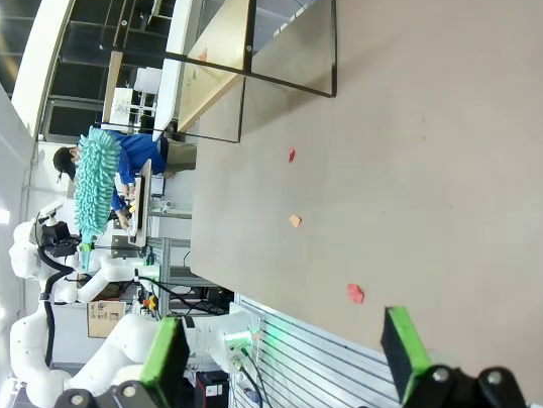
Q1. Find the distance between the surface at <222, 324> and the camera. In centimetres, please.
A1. 103.8 cm.

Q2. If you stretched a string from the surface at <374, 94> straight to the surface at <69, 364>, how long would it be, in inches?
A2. It comes to 241.2 in.

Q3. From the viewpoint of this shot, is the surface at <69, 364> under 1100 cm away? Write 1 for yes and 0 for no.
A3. 1

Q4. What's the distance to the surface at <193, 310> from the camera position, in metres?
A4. I'd estimate 2.574 m.

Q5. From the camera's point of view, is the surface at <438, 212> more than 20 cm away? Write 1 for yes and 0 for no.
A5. 1

